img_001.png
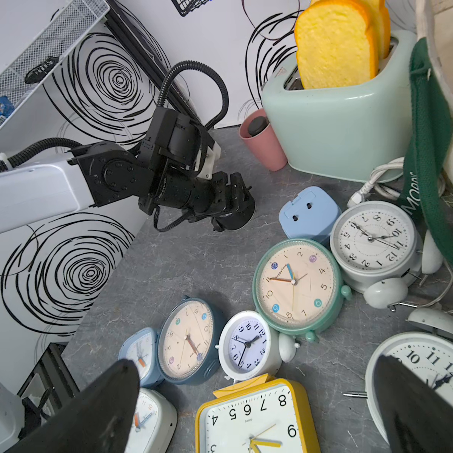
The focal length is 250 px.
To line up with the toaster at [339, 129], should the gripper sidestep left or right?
right
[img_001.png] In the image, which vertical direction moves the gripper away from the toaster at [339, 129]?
down
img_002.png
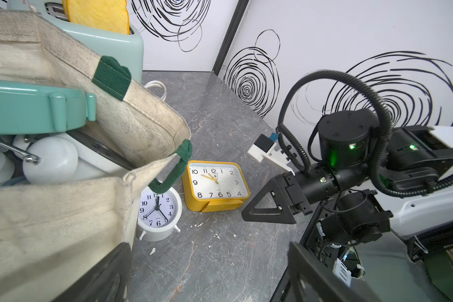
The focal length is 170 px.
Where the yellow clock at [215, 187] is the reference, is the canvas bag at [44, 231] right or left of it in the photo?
left
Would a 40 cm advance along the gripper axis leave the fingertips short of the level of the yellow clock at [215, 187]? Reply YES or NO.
NO
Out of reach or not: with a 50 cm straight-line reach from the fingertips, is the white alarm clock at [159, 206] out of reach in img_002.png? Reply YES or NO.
NO
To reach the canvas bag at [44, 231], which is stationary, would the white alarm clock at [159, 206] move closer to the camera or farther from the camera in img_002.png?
closer
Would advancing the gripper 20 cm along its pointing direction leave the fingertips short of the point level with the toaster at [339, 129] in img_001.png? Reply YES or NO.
YES
